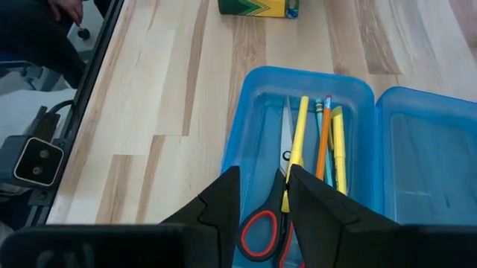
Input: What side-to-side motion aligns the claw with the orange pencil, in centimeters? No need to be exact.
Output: 9 to the right
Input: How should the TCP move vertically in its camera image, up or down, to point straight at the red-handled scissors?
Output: down
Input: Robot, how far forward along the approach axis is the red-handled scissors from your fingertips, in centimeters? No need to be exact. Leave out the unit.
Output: 9
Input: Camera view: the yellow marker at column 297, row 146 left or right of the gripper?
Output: right
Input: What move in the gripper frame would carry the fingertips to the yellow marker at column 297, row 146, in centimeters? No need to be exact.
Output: 5 to the right / 4 down / 14 forward
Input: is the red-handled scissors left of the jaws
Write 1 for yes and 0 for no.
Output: 0
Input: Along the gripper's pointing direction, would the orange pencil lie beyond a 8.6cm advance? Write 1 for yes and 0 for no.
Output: 1
